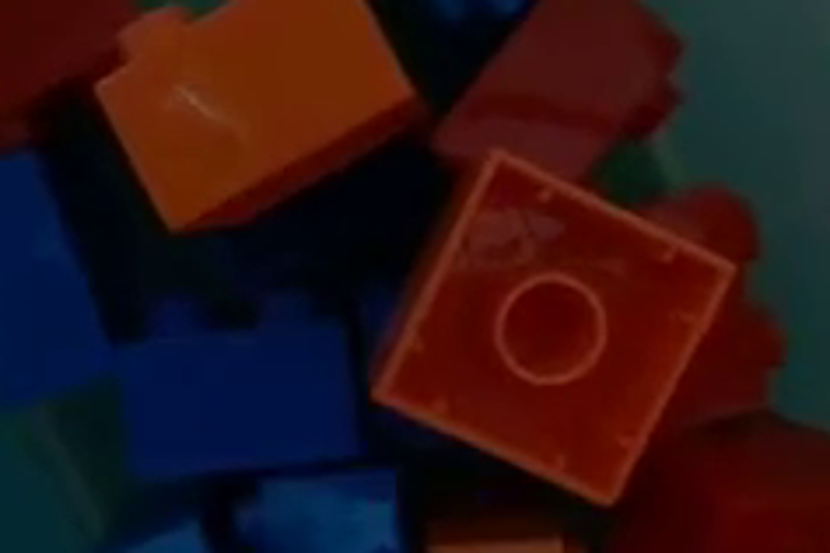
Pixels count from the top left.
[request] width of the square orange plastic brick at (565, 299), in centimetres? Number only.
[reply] 3.3
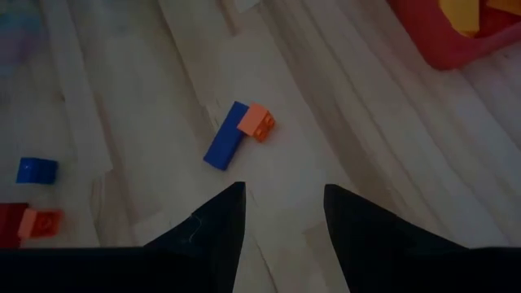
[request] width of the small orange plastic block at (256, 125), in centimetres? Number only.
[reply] 3.1
